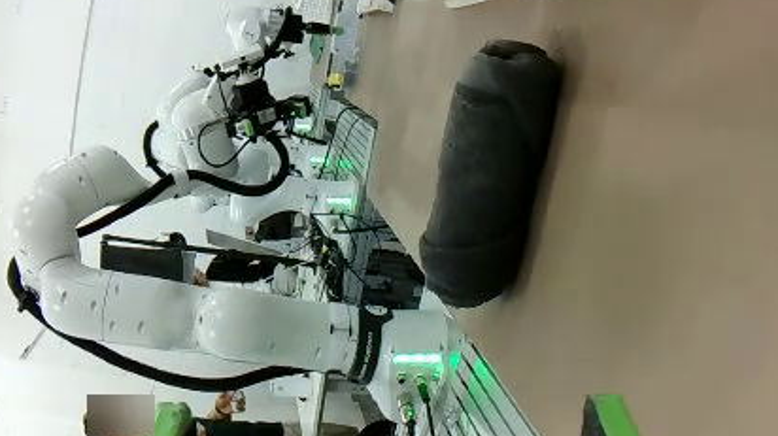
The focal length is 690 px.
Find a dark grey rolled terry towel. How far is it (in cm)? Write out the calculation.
Position in the image: (490, 170)
Endpoints: (460, 308), (519, 41)
Apparent size = √((519 - 460)² + (308 - 41)²) = 273 px
Physical size ≈ 21.4 cm
Depth = focal length × physical size / apparent size = 690 × 21.4 / 273 = 54.1 cm
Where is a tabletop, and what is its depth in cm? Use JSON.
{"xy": [775, 250], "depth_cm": 27.7}
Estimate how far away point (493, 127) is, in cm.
49.6
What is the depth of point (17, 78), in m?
3.738
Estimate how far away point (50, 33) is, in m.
3.733
